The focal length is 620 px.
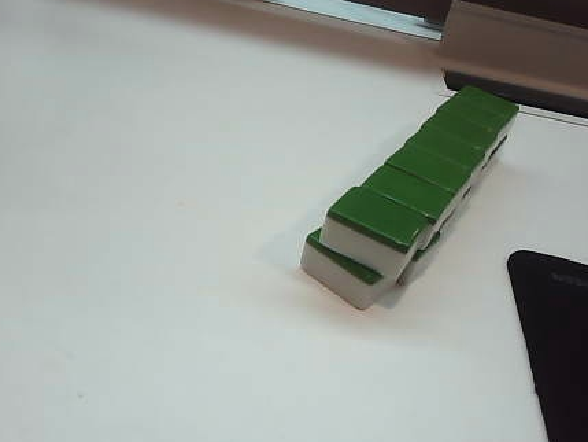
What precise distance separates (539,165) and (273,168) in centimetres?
22.4

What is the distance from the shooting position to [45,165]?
360mm

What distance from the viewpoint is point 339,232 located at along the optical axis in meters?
0.302

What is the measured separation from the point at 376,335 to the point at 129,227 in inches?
5.51

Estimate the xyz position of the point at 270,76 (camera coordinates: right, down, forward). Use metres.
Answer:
(-0.019, -0.120, 0.530)

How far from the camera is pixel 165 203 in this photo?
35.2 cm

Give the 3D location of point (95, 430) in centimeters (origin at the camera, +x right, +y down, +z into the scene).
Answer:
(-7.3, 7.7, 22.6)

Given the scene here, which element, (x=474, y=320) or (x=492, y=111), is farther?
(x=492, y=111)

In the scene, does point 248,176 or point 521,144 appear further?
point 521,144

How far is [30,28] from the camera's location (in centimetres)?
51.2

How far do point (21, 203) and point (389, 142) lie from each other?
0.868ft

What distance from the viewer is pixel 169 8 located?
61.3 cm

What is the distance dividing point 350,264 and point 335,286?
16 millimetres

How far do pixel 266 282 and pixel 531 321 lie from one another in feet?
0.461

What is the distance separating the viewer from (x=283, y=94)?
1.659 feet

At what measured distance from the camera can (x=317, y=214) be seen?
14.71 inches

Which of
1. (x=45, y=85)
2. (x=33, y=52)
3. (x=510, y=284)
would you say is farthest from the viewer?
(x=33, y=52)

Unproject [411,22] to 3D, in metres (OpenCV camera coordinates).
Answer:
(0.135, -0.226, 0.732)

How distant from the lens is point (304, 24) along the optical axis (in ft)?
2.162

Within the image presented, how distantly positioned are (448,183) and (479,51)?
359 mm

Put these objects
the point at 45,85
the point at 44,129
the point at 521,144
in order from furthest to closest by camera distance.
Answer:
the point at 521,144 > the point at 45,85 > the point at 44,129

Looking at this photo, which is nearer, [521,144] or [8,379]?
[8,379]

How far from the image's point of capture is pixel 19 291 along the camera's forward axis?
0.275 metres
